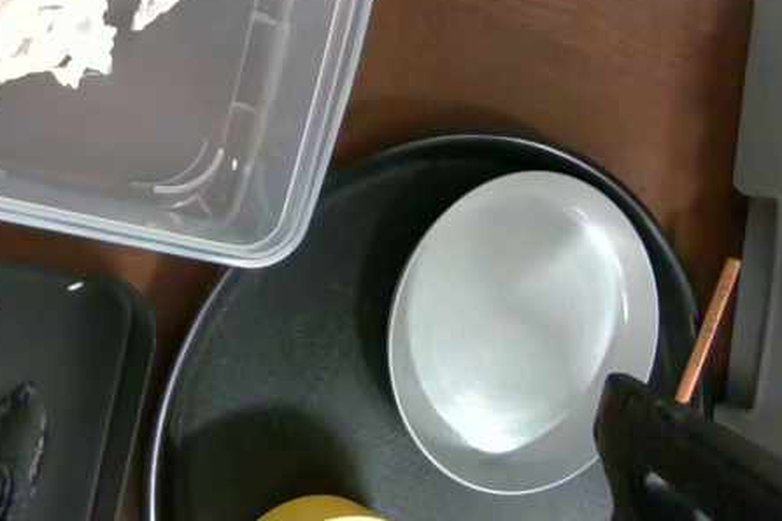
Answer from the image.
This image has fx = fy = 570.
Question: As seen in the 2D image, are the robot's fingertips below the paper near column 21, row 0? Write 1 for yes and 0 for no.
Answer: 1

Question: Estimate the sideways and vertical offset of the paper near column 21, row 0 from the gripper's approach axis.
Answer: 4.8 in left / 1.8 in up

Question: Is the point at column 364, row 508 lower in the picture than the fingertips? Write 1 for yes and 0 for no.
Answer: 1

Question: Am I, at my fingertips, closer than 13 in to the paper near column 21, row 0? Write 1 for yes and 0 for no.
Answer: 1

